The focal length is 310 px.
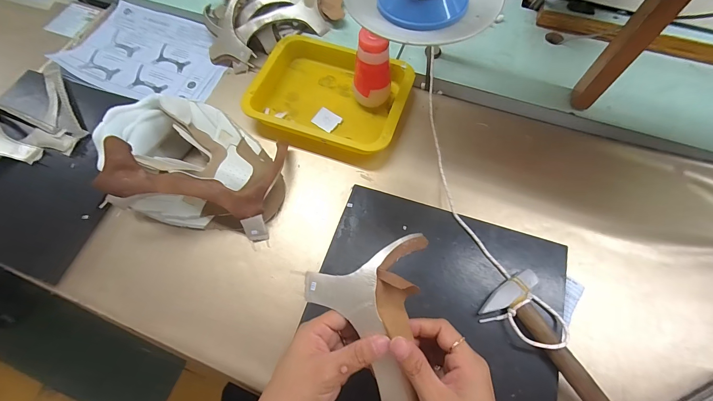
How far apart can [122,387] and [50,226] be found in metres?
0.850

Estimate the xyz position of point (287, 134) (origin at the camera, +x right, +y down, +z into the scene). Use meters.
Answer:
(-0.117, -0.112, 0.532)

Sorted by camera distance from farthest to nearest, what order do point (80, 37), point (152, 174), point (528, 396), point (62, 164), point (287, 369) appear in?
point (80, 37)
point (62, 164)
point (152, 174)
point (528, 396)
point (287, 369)

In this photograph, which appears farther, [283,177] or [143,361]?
[143,361]

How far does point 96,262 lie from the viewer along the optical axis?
1.459ft

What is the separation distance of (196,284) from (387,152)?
0.348 meters

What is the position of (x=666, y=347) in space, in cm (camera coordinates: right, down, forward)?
(38.7, 18.4, 39.3)

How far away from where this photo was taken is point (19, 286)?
1.079 m

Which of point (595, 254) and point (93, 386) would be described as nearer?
point (595, 254)

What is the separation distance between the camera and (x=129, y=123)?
44.7 cm

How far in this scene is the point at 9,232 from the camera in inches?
18.37

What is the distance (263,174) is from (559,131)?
47.6cm

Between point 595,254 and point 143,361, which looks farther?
point 143,361

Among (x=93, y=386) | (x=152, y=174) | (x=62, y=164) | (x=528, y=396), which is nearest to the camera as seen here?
(x=528, y=396)

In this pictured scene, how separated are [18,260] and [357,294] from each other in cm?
52.1

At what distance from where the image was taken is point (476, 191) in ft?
1.570

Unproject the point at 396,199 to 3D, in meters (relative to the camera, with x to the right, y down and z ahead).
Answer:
(0.058, -0.002, 0.454)

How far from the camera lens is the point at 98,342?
1025 millimetres

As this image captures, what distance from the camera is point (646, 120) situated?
2.417ft

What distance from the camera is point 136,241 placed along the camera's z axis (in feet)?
1.508

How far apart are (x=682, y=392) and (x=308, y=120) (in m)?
0.615

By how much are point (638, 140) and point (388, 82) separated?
1.373 ft

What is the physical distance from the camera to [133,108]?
449 mm
